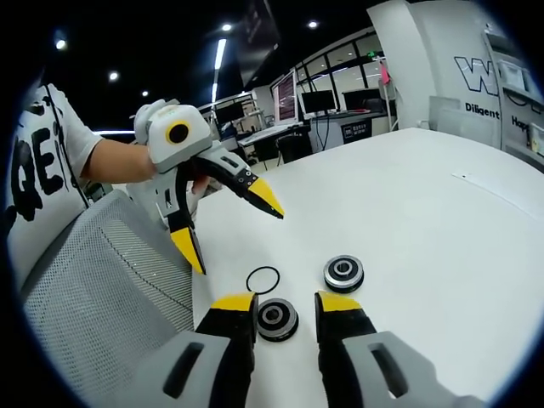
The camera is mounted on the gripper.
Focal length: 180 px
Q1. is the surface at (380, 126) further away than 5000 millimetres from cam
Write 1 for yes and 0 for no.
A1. 0

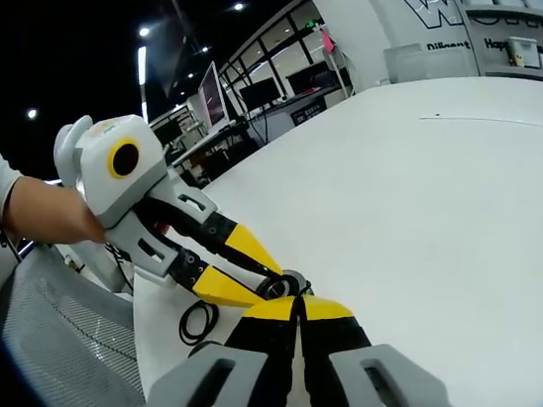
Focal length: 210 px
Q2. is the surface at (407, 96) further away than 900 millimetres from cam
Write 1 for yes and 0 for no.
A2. 0

